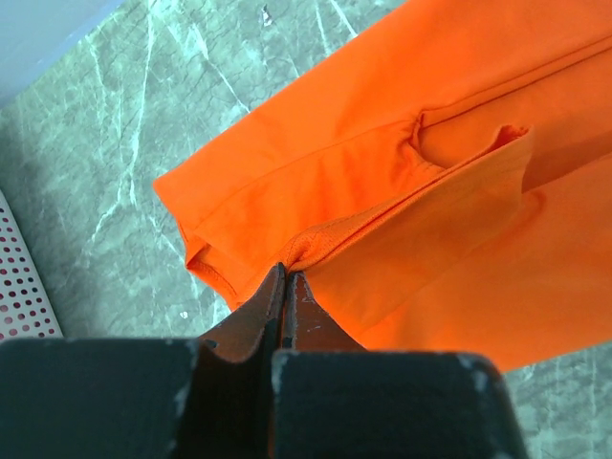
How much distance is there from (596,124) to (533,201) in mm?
55

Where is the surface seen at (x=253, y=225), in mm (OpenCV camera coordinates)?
(-38, -5, 282)

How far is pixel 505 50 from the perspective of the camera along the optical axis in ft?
0.733

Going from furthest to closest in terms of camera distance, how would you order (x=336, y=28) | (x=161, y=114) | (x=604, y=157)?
1. (x=161, y=114)
2. (x=336, y=28)
3. (x=604, y=157)

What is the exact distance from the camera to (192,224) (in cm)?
29.0

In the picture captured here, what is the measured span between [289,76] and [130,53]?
155 mm

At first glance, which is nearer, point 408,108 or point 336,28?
point 408,108

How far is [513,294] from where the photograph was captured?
0.749 feet

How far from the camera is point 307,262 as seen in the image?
0.153 m

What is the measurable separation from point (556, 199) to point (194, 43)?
0.945 feet

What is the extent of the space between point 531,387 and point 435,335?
0.241 ft

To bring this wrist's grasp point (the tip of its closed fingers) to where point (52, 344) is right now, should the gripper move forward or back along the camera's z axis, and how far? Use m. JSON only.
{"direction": "back", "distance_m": 0.115}

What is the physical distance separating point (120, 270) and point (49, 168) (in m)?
0.131

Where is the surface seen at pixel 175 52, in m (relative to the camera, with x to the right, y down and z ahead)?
(-0.109, -0.151, 0.312)

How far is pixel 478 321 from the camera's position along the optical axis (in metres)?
0.236

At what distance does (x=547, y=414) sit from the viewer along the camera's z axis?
24.3 centimetres

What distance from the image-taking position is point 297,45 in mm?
277

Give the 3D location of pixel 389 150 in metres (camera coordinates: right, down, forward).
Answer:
(0.056, -0.054, 0.247)

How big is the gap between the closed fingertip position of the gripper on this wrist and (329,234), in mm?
25

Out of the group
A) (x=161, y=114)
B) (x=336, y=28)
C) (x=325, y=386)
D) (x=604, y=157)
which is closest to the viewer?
(x=325, y=386)

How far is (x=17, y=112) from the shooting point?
0.379 metres

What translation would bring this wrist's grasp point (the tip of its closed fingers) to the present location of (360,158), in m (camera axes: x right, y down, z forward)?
(0.044, -0.068, 0.105)

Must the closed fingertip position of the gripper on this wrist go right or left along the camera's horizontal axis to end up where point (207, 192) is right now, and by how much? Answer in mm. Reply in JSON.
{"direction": "left", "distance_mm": 68}

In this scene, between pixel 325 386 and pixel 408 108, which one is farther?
pixel 408 108

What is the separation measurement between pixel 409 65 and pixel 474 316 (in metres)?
0.167

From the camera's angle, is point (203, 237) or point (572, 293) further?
point (203, 237)

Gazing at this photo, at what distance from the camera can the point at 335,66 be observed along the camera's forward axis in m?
0.261
